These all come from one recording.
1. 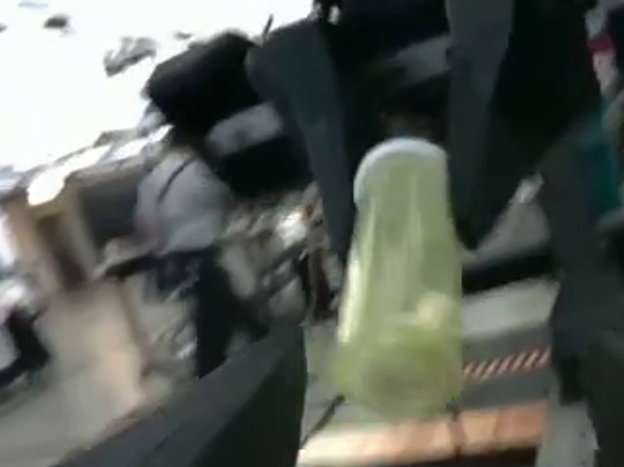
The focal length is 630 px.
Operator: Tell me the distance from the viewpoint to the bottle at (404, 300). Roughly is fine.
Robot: 114 mm
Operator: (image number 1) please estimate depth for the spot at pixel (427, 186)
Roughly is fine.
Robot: 139 mm
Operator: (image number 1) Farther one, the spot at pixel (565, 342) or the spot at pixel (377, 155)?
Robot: the spot at pixel (565, 342)
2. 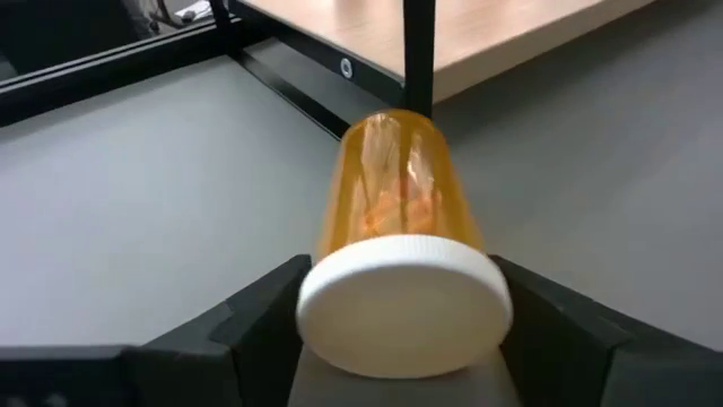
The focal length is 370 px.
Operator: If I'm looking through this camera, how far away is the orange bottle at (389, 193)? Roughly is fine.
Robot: 88 mm
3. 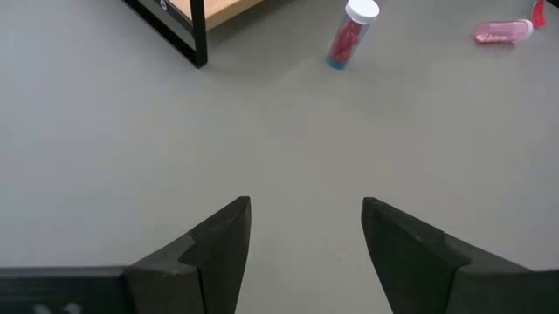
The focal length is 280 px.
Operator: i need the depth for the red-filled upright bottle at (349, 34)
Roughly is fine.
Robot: 240 mm
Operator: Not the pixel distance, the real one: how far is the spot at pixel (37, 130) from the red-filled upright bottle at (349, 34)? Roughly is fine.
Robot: 247 mm
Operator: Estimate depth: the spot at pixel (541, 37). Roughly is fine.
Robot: 369 mm
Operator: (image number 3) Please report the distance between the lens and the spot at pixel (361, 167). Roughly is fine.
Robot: 232 mm
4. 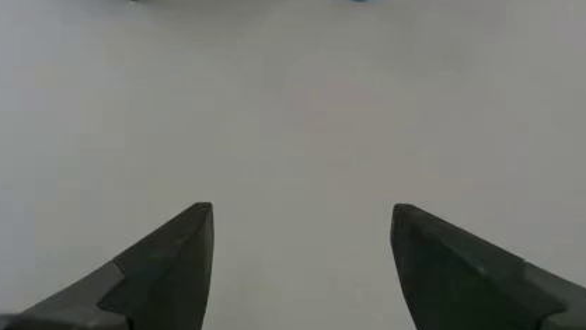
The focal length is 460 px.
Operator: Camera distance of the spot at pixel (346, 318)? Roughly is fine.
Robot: 199 mm
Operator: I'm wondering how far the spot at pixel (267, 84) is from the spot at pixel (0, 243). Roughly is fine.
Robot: 140 mm
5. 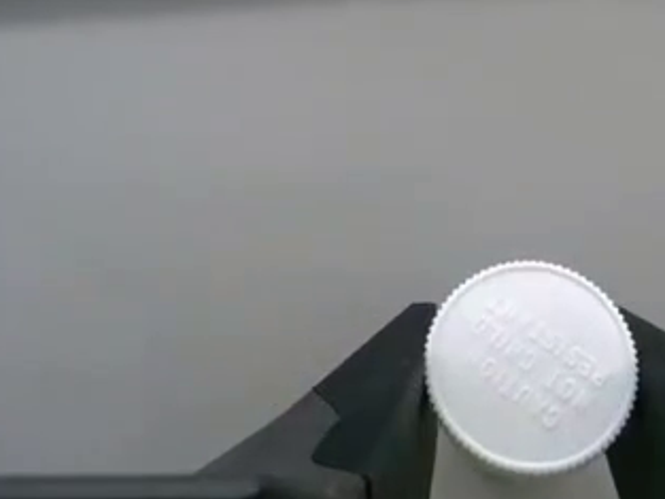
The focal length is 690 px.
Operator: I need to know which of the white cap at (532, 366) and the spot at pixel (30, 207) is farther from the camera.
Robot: the spot at pixel (30, 207)
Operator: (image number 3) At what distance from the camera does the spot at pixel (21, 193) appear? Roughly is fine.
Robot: 174 mm
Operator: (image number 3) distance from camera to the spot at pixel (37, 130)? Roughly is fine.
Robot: 193 mm
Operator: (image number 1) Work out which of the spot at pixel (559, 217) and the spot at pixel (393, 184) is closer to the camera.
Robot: the spot at pixel (393, 184)
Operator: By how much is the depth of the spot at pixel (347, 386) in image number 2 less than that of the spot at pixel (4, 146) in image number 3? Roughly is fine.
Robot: 91 mm
